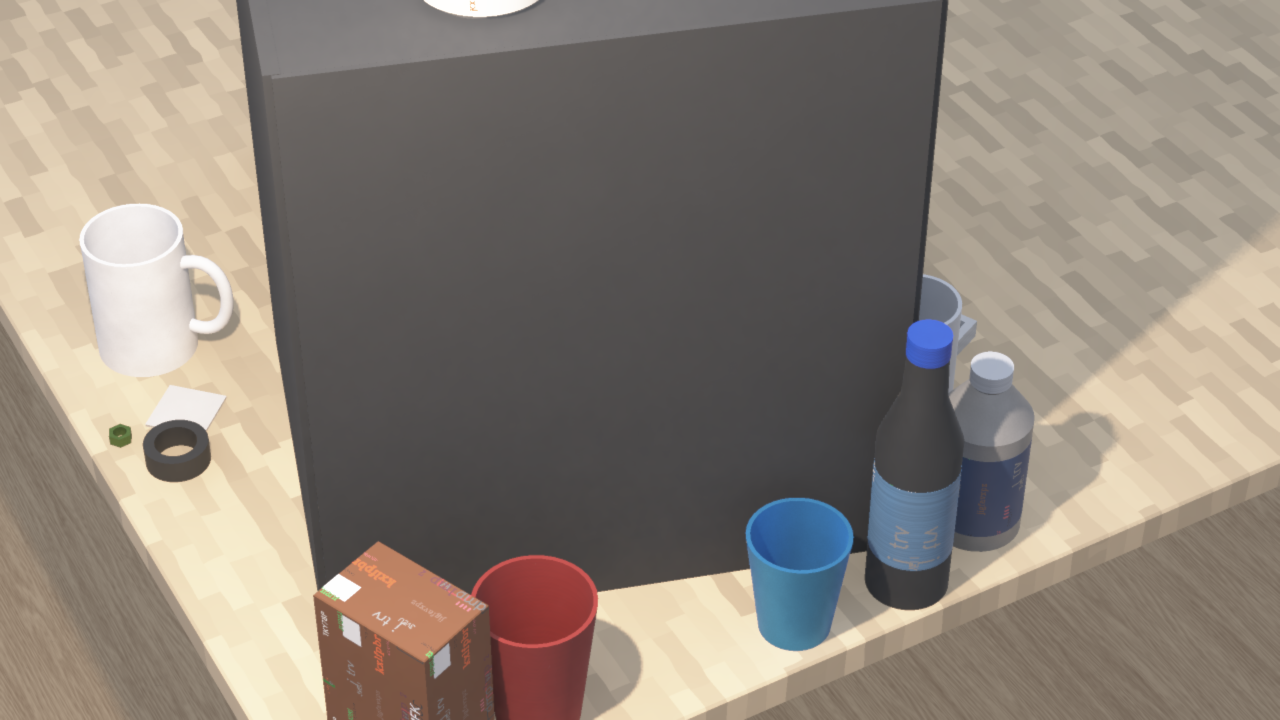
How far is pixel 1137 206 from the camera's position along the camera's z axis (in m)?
2.215

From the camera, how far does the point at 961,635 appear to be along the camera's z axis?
303.4 centimetres

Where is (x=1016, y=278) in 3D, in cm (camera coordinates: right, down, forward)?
(30.7, -6.6, 214.2)

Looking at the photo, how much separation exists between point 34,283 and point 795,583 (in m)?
0.729

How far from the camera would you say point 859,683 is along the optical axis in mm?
2978

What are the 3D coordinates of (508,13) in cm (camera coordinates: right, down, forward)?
(-7.9, -20.8, 157.9)

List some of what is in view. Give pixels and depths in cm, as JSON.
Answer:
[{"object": "tile", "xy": [187, 407], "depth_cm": 201.8}]

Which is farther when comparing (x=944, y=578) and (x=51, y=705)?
(x=51, y=705)

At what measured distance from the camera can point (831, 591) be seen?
179.3 cm

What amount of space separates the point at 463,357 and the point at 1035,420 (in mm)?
520

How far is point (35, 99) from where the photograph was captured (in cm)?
232.9

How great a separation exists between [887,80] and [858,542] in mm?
405

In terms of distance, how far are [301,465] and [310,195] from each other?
298 mm

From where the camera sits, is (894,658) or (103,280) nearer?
(103,280)

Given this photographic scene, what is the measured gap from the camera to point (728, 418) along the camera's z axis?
5.872 ft

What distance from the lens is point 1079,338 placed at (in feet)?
6.841

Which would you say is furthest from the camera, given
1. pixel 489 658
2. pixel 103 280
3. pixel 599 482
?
pixel 103 280

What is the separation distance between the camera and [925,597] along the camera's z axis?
185.5 cm
